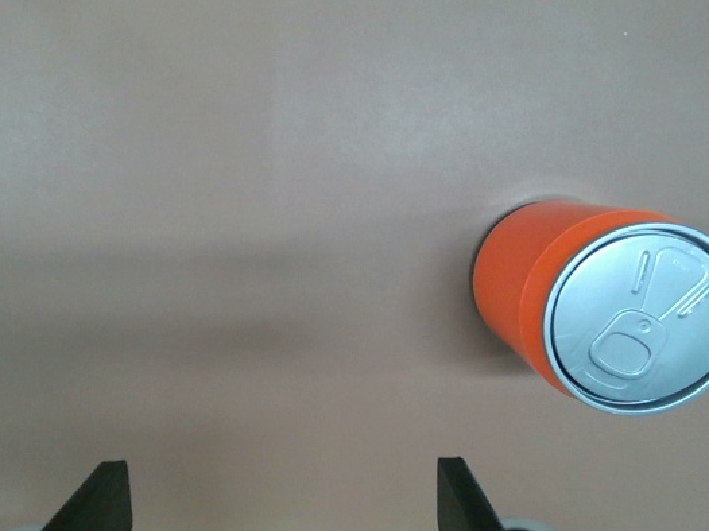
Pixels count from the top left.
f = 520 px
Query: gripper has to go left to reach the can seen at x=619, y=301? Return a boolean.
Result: false
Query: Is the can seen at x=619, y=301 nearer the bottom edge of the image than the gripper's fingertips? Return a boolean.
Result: false
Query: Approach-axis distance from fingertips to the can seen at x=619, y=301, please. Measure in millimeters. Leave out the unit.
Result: 258
